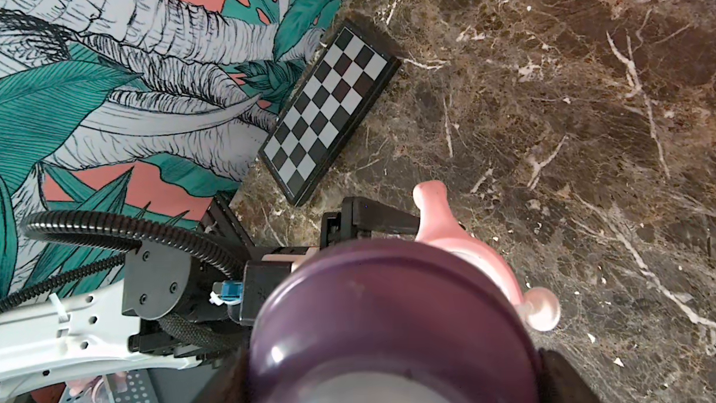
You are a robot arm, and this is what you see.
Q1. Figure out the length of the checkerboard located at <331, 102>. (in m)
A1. around 0.278 m

